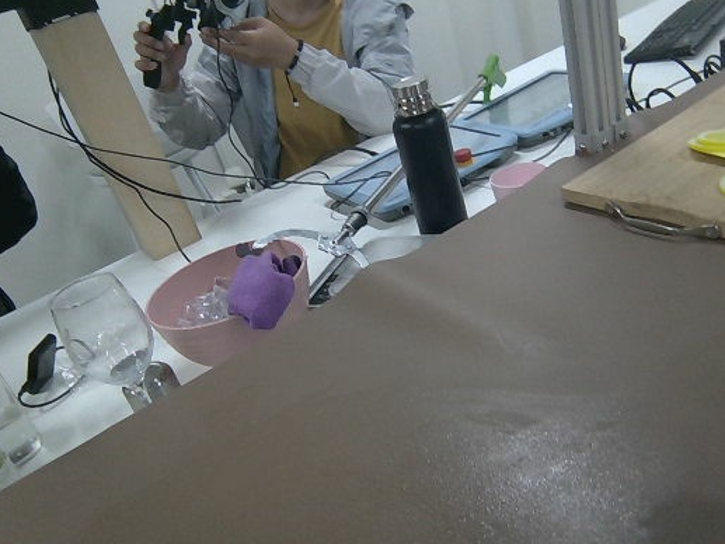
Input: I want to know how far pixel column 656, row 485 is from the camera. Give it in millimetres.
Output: 359 millimetres.
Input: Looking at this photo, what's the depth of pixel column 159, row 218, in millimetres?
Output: 1076 millimetres.
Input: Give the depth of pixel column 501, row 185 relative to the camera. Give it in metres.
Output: 0.840 metres.
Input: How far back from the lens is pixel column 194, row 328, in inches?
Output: 27.4 inches.
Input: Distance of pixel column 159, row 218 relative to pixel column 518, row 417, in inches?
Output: 31.3 inches.
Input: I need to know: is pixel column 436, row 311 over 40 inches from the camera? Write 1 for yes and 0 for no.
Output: 0
